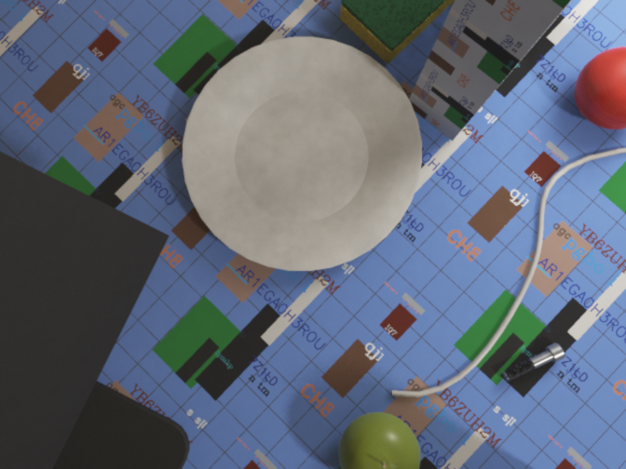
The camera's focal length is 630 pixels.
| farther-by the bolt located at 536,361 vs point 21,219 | 33.0cm |
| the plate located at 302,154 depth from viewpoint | 62.1cm |
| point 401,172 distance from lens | 60.7cm |
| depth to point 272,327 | 60.6cm |
